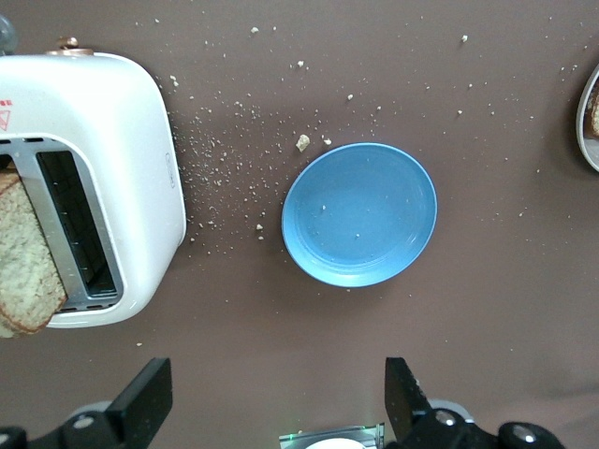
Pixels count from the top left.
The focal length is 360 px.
Operator: How far is the toaster from the fingertips along the camera's axes (x right, y down, z forward)? Express x, y, z in mm as the signed offset from the fingertips to it.
Robot: (-142, -126, 89)
